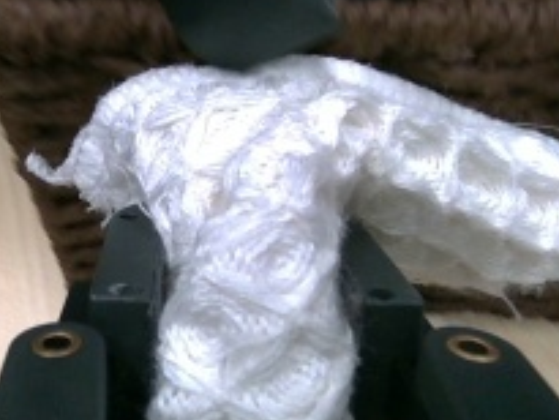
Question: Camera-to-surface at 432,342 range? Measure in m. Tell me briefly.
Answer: Close to 0.071 metres.

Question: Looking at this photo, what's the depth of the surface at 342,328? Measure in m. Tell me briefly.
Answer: It's about 0.074 metres away.

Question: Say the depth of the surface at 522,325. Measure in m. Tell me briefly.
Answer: 0.211 metres from the camera.

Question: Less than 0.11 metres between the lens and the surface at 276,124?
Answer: Yes

